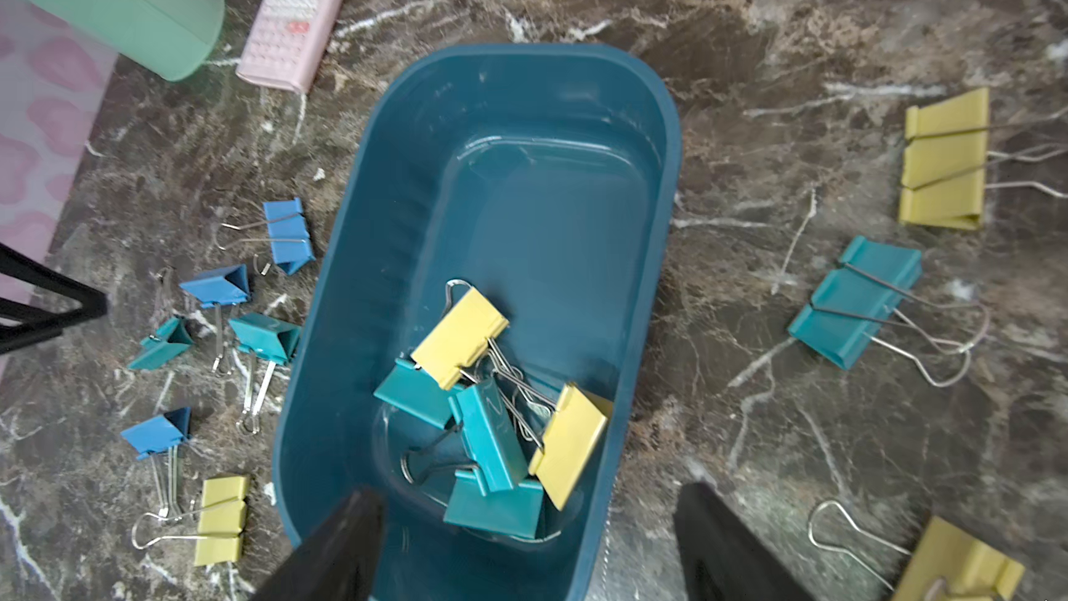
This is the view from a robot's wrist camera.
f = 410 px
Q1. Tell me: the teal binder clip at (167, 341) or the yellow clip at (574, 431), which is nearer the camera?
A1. the yellow clip

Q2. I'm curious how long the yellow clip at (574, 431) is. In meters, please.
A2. approximately 0.051 m

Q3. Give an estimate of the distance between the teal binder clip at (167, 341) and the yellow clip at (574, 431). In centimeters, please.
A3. approximately 34.9 cm

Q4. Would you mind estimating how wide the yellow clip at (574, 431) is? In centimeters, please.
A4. approximately 2.5 cm

